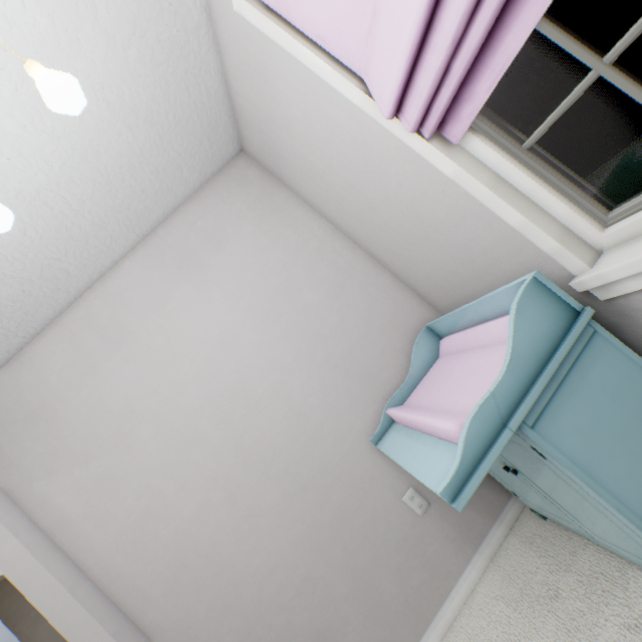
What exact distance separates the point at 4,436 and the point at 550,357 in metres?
2.34

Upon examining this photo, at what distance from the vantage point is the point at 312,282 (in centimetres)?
184

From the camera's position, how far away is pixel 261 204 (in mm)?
1919

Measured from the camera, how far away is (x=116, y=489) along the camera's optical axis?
1565mm

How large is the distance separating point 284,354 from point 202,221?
92 centimetres

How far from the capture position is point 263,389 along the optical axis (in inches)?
67.2

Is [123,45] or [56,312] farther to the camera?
[56,312]

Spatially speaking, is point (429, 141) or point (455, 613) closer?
point (429, 141)

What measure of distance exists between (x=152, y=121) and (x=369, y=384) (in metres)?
1.60

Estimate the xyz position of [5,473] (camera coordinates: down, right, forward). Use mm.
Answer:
(737, -1519, 1546)

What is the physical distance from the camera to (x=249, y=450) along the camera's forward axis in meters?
1.64

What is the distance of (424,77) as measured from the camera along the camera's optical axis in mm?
854

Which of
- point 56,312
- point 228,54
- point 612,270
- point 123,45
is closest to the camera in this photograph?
point 612,270

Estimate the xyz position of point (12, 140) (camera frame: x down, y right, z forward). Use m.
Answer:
(-0.58, -0.99, 1.03)

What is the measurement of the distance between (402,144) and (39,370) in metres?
2.00

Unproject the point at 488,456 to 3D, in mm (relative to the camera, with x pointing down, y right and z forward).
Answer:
(345, 424, 814)

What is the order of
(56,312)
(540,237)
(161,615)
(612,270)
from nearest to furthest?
(612,270) < (540,237) < (161,615) < (56,312)

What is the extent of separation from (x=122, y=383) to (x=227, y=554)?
99cm

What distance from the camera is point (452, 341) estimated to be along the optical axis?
1489 mm

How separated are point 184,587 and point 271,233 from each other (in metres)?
1.84

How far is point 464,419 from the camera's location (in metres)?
0.92

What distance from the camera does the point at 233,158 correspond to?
1.96 m

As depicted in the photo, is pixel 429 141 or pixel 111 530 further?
pixel 111 530
